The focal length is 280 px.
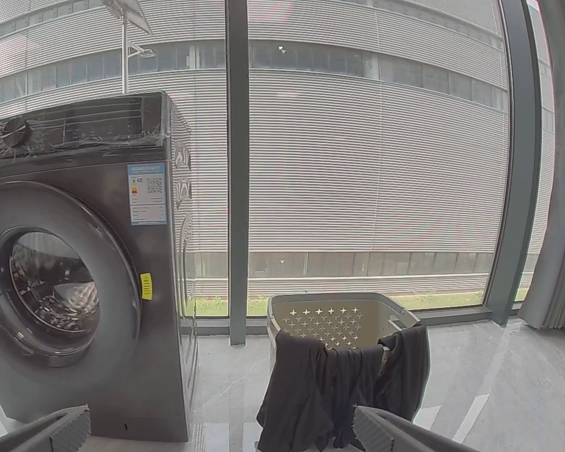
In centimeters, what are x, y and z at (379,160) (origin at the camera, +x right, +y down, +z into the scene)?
(42.4, -28.4, 124.3)

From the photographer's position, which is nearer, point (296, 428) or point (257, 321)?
point (296, 428)

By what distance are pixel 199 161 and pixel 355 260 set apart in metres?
0.805

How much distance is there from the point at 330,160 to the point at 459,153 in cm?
68.5

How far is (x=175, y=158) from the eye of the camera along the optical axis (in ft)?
1.709

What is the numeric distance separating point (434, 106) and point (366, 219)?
623mm

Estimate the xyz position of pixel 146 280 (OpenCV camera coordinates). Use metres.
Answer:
(-0.251, 0.099, 0.480)

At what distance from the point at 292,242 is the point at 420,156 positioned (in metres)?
0.708

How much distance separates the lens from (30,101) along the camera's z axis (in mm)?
881

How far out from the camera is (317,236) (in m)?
1.251

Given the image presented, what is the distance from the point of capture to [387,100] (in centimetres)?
119.5

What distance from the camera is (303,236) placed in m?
1.238

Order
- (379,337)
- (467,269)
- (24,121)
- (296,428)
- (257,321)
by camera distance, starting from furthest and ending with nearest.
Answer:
(467,269)
(257,321)
(379,337)
(296,428)
(24,121)

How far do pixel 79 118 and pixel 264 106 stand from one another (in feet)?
2.614

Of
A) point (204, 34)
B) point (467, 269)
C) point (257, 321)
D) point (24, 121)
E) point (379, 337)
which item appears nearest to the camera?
point (24, 121)

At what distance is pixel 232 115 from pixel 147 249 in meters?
0.638

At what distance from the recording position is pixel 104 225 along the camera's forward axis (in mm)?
410

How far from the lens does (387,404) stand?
23.45 inches

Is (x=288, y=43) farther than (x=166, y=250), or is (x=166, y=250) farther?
(x=288, y=43)

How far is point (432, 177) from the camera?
1315 millimetres

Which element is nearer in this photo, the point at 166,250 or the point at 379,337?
the point at 166,250

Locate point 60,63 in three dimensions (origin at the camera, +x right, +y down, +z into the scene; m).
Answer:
(-0.872, -0.735, 0.886)

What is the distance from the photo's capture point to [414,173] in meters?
1.292
